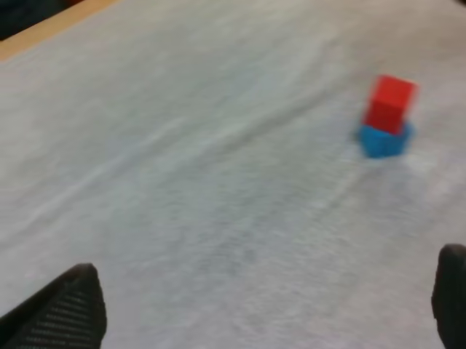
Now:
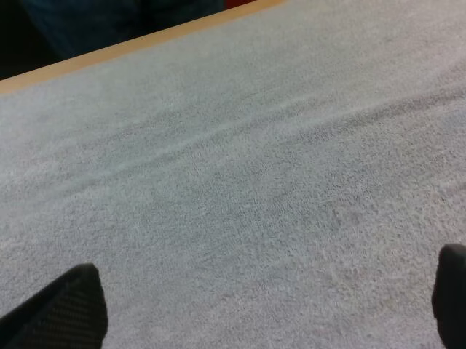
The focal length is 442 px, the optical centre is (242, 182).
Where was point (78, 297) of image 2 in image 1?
on the gripper
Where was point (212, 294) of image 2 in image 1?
out of view
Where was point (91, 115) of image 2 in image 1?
out of view
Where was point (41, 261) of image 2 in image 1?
out of view
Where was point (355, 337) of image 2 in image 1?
out of view
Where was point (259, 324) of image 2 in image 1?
out of view
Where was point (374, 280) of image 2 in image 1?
[276, 319]
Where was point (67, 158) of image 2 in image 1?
out of view
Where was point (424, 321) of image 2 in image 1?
out of view
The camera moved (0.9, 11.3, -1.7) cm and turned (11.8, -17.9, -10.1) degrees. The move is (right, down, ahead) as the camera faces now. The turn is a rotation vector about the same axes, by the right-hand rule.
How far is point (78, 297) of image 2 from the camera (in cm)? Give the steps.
In image 1: it moves with the camera, so can't triangulate
Estimated depth: about 8.4 cm
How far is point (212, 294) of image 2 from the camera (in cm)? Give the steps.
In image 1: out of view, so can't triangulate
Estimated depth: about 30.8 cm
